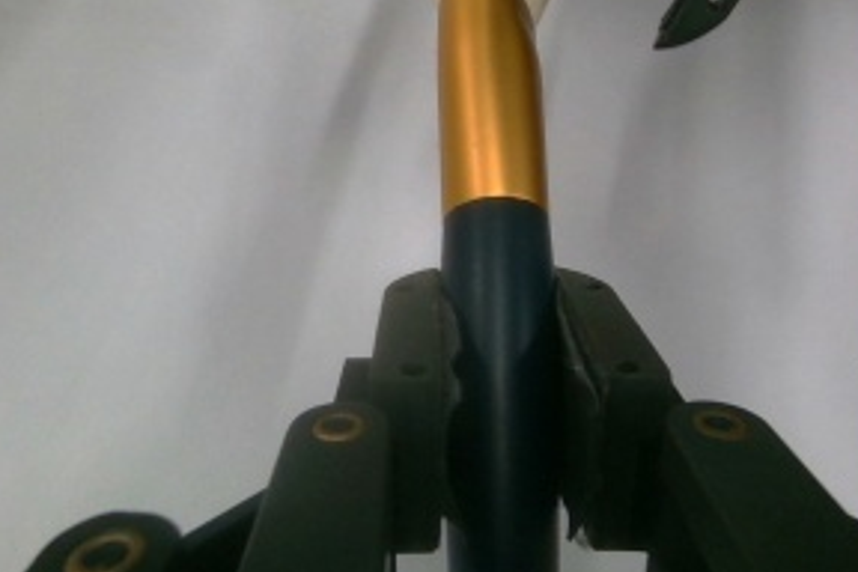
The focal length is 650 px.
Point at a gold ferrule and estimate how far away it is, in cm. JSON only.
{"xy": [490, 75], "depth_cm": 9.4}
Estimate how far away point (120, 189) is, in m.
0.160
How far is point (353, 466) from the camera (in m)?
0.060
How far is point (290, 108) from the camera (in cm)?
17.8
